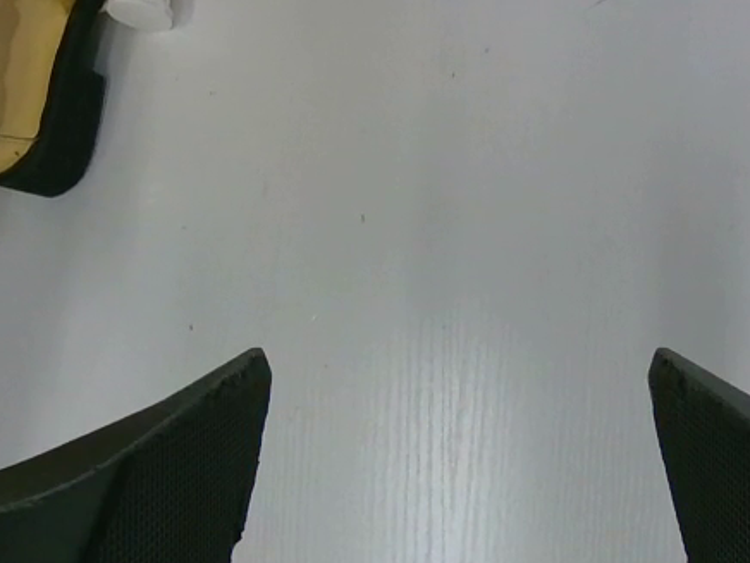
| jaw tip to the shiny gold black-soled shoe at <11, 92> distance | 35.3 centimetres. |
